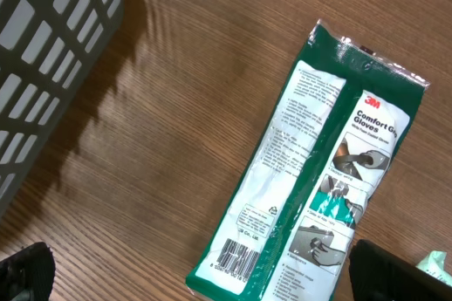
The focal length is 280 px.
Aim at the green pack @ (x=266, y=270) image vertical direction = down
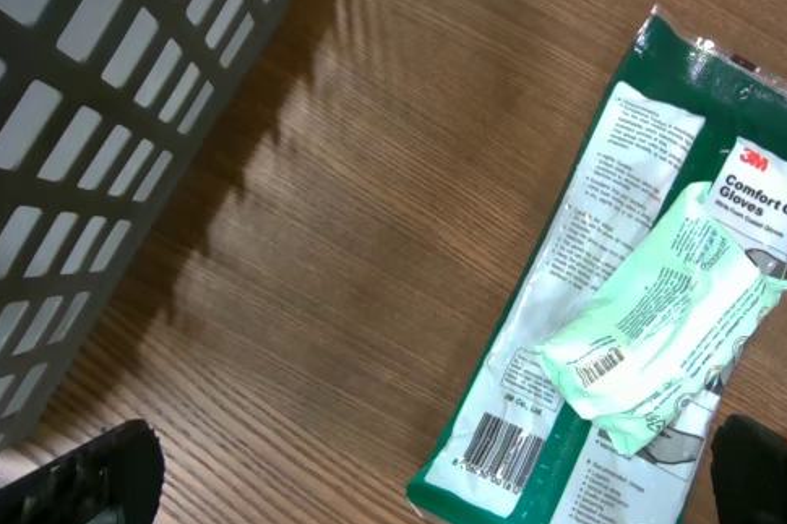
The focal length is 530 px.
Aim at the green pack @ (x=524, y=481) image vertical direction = down
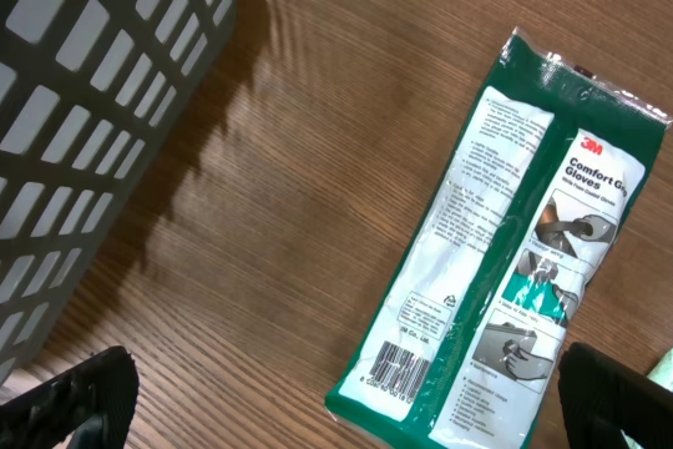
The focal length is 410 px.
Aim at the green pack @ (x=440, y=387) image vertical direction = down
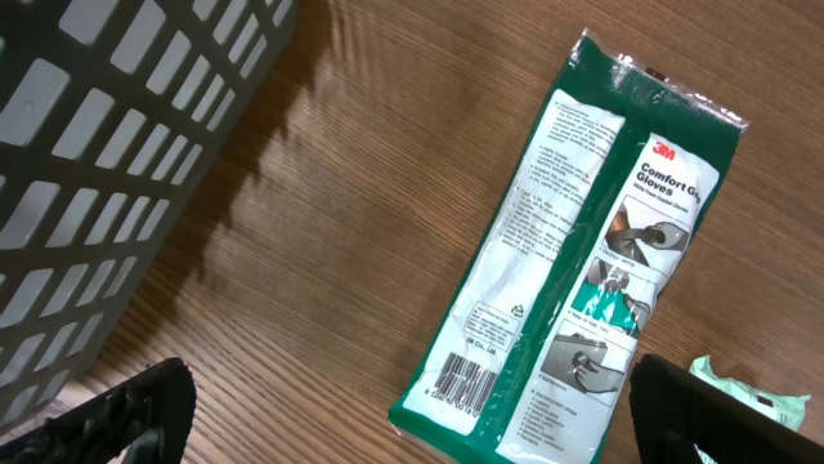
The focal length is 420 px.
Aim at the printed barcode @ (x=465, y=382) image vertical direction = down
